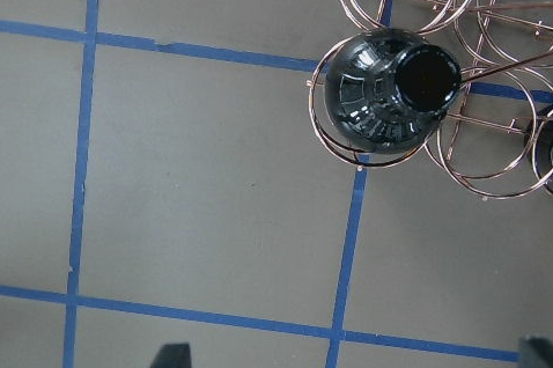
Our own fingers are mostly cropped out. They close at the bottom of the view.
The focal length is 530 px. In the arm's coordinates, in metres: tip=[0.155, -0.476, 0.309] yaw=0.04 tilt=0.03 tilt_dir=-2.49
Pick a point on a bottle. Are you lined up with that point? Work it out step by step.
Bottle: at (392, 83)
Going straight down, the gripper lands at: (334, 181)
Offset right in the image ≈ 0.018 m
Offset up in the image ≈ 0.080 m
Image right, in the arm's axes = (cos(yaw), sin(yaw)) = (cos(0.04), sin(0.04)) = (0.999, 0.040)
Image up, in the arm's axes = (-sin(yaw), cos(yaw)) = (-0.040, 0.999)
Move = offset right × image right + offset up × image up = 0.018 × (0.999, 0.040) + 0.080 × (-0.040, 0.999) = (0.015, 0.081) m
Goal = tip + move = (0.155, -0.476) + (0.015, 0.081) = (0.170, -0.395) m
Length of the move = √(0.015² + 0.081²) = 0.082 m
Lined up (within 0.02 m)? 0.082 ≥ 0.02, so no
